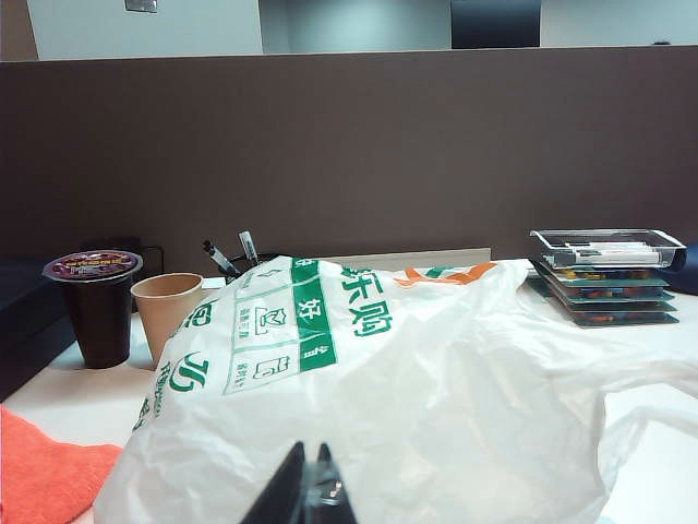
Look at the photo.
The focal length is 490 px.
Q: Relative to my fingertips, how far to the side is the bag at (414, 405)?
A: 3.9 centimetres to the right.
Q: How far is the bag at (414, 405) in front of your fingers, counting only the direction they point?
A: Approx. 13.8 centimetres.
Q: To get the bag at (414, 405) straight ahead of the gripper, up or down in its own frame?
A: Down.
